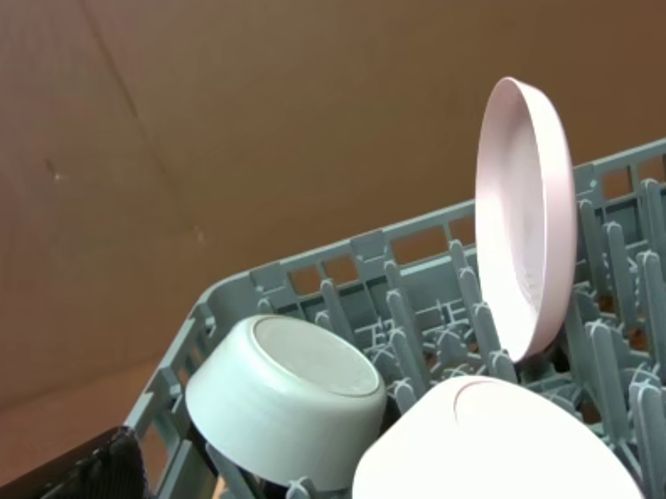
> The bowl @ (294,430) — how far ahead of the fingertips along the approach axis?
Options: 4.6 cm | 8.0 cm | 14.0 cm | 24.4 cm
14.0 cm
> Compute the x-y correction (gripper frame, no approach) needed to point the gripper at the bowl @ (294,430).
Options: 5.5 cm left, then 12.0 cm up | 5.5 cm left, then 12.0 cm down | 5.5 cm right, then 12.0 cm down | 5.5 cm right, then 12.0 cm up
5.5 cm left, then 12.0 cm down
